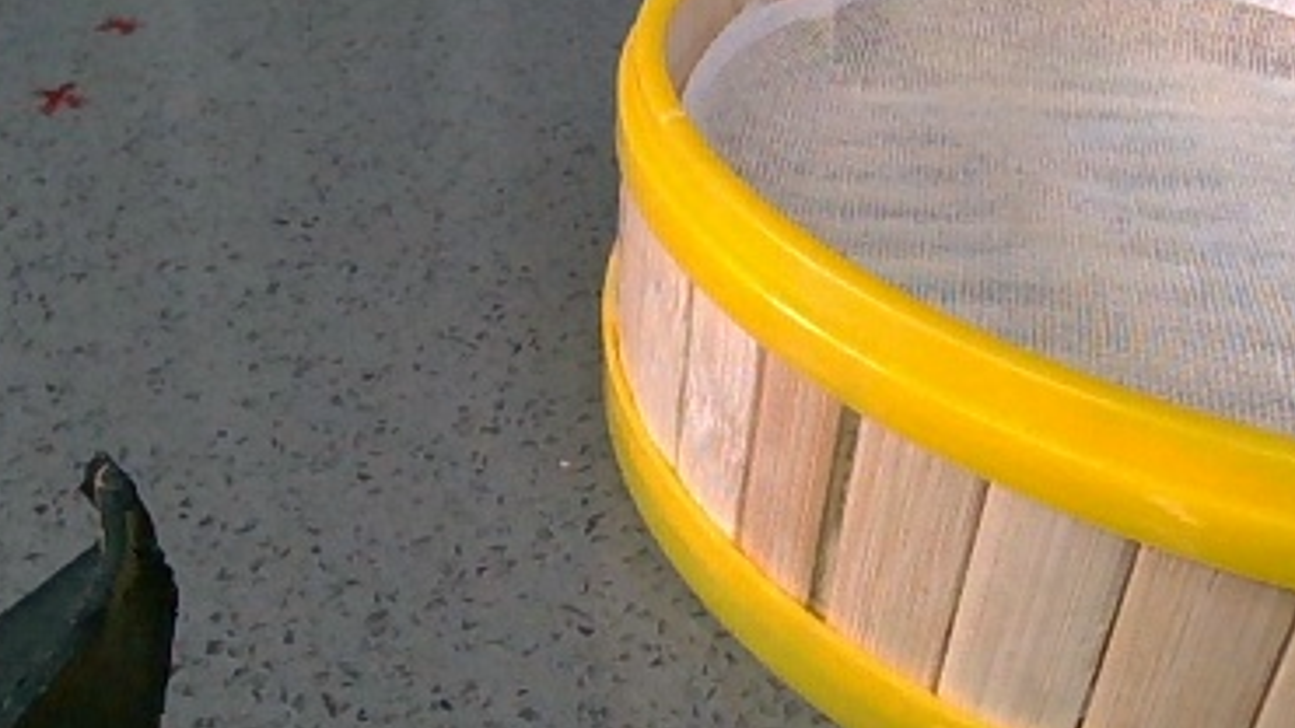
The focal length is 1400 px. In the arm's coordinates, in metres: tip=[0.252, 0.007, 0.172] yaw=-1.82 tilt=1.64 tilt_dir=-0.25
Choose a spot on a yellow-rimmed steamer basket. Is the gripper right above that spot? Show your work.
Yellow-rimmed steamer basket: pixel (1044, 575)
Going straight down, the gripper lands: below the picture
Offset right in the picture ≈ 0.043 m
Offset up in the picture ≈ 0.050 m
Picture right, in the arm's axes = (cos(yaw), sin(yaw)) = (cos(-1.82), sin(-1.82)) = (-0.247, -0.969)
Picture up, in the arm's axes = (-sin(yaw), cos(yaw)) = (0.969, -0.247)
Move = offset right * picture right + offset up * picture up = 0.043 * (-0.247, -0.969) + 0.050 * (0.969, -0.247) = (0.038, -0.054) m
New position = tip + move = (0.252, 0.007) + (0.038, -0.054) = (0.290, -0.047) m
Length of the move = sqrt(0.038^2 + (-0.054)^2) = 0.066 m
Lined up (within 0.02 m)? 0.066 >= 0.02, so no
